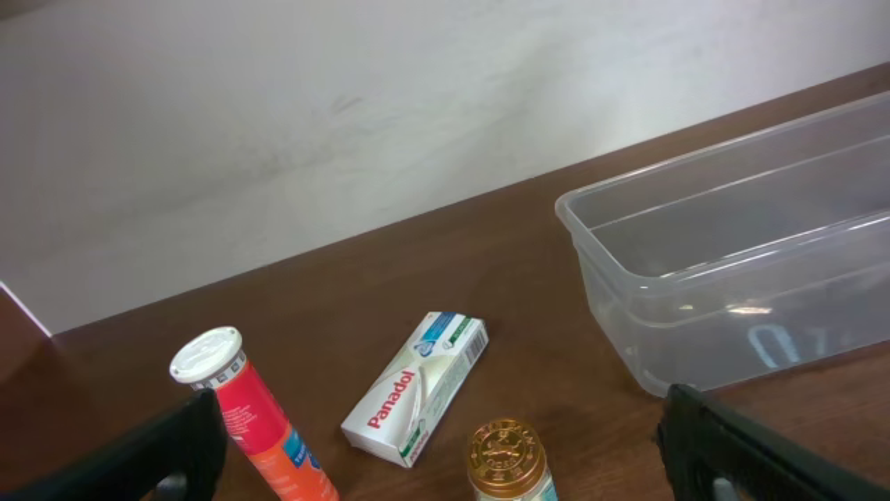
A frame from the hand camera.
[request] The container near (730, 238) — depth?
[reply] 35.6 cm
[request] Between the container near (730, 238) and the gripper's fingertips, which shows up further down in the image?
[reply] the gripper's fingertips
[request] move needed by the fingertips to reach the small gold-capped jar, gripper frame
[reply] 2.9 cm right, then 10.8 cm down, then 8.0 cm forward
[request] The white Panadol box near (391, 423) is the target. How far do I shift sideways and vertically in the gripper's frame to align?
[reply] 3.5 cm left, then 15.3 cm down
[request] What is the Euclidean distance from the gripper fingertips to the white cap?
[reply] 15.2 cm
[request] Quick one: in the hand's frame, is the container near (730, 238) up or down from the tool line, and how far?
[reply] 7.6 cm down
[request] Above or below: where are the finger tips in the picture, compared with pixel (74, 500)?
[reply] above
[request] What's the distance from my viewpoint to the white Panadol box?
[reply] 28.7 cm
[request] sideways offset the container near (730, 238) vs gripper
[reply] 22.6 cm right
